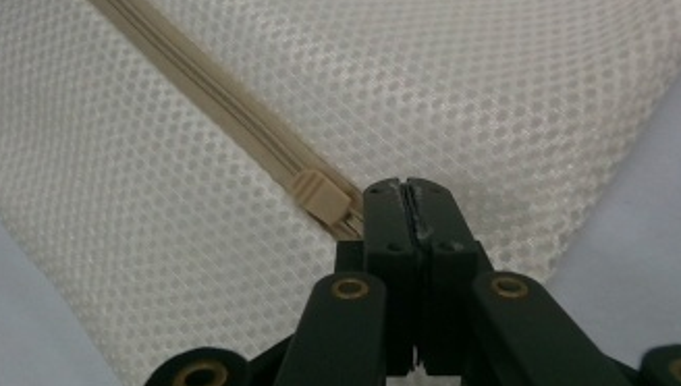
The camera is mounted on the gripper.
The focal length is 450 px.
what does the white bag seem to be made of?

it looks like a synthetic mesh fabric.

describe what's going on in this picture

a white mesh bag with a beige zipper is lying on a plain, pale surface. a dark gripper with its jaws closed reaches in from the bottom, right by the zipper's slider.

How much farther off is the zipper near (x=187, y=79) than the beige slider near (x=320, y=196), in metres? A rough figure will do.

About 0.03m further away.

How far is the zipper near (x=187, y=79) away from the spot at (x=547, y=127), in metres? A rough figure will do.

Roughly 0.11m.

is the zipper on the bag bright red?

no, the zipper is beige or tan.

